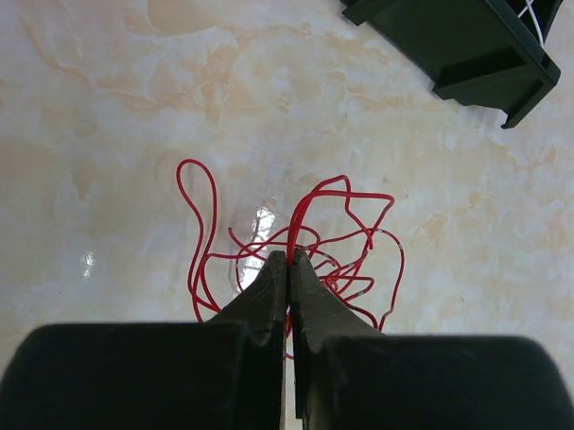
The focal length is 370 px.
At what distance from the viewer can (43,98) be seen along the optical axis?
0.170 m

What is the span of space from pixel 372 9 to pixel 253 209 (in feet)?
0.454

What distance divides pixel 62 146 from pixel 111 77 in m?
0.041

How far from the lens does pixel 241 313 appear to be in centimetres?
8.5

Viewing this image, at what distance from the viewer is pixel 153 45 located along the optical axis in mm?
189

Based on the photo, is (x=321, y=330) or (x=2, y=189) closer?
(x=321, y=330)

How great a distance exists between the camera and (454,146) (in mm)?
289

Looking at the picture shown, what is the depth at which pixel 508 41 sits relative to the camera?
19.9cm

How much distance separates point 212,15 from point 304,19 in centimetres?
5.8

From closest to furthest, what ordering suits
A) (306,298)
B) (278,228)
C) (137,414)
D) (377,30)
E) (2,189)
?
(137,414) < (306,298) < (2,189) < (278,228) < (377,30)

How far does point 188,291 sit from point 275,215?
0.067 m

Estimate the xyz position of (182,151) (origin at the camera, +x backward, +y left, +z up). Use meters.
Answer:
(-0.199, 0.056, 0.034)

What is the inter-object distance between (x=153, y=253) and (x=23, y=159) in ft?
0.244

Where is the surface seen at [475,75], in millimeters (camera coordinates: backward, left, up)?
(-236, -122, 91)

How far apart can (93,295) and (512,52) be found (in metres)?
0.263

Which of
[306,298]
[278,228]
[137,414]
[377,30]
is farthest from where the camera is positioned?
[377,30]

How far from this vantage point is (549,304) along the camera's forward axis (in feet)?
1.194

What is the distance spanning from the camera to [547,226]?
352 millimetres

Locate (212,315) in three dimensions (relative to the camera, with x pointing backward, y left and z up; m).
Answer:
(-0.215, 0.043, -0.058)

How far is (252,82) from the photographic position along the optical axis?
21.3 cm

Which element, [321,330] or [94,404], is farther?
[321,330]

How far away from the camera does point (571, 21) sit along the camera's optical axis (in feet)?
1.126

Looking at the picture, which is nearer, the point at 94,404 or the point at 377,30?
the point at 94,404
